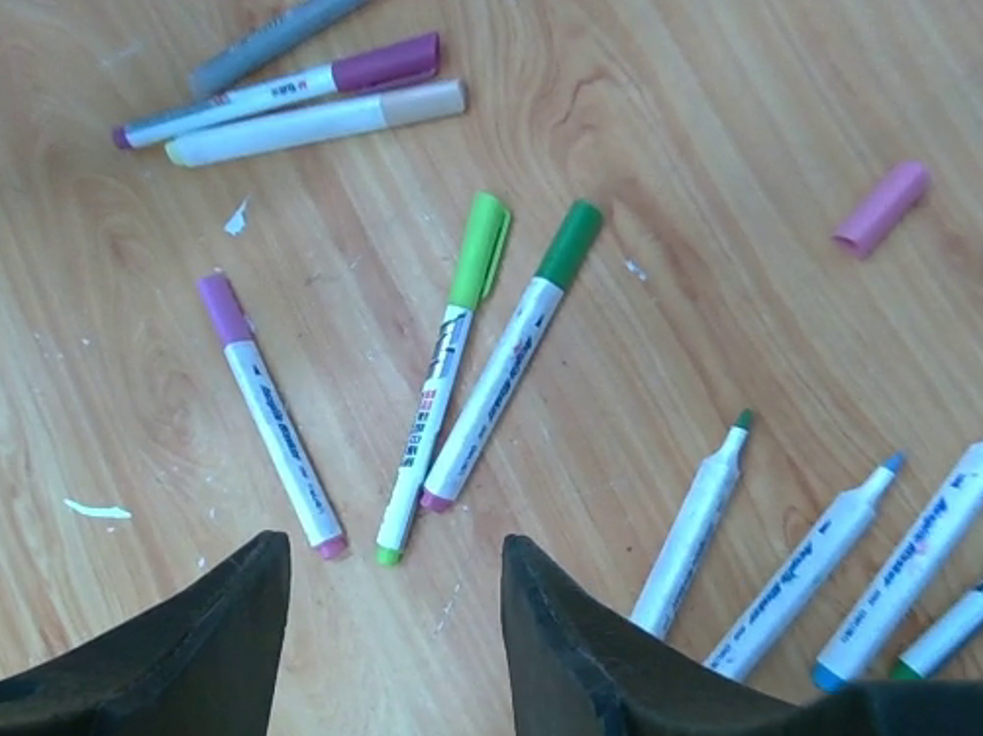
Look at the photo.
**Question:** How far must you still advance to be level with the pink cap near 905,185?
**Answer:** 0.14 m

**Question:** gripper pushed 0.2 m where it points... still short of the green cap near 564,258? Return a boolean.
**Answer:** false

**Question:** The green pen near 485,234: how far in front of the fingers, along the direction the hand points?
**Answer:** 0.16 m

**Question:** does the gripper's pointing line pass within 0.025 m of the green pen near 485,234
Return a boolean.
**Answer:** false

**Question:** Where does the pink cap near 905,185 sit laterally compared with the fingertips?
**Answer:** right: 0.16 m

**Question:** What lateral correction lines the TCP up with the green cap near 564,258?
**Answer:** right: 0.05 m

